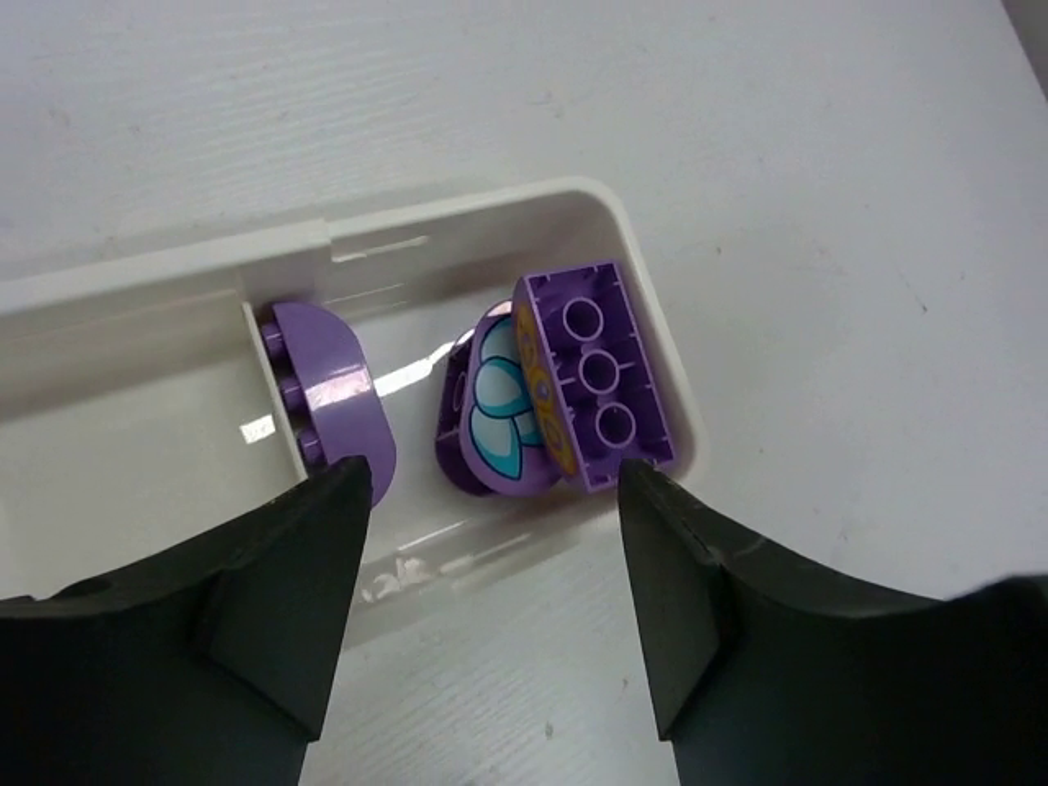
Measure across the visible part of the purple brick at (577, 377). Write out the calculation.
Actual span: about 3.6 cm
Endpoints: (530, 393), (646, 356)
Span in the image = sqrt((646 - 530)^2 + (393 - 356)^2) = 122 px
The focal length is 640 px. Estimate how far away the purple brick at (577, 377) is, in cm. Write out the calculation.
Distance from the camera = focal length * actual span / span in the image = 640 * 3.6 / 122 = 18.9 cm
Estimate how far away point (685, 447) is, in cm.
18.6
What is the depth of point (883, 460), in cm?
29.3
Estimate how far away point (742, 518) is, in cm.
26.0
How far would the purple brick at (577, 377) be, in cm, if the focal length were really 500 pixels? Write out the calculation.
Distance from the camera = focal length * actual span / span in the image = 500 * 3.6 / 122 = 14.8 cm
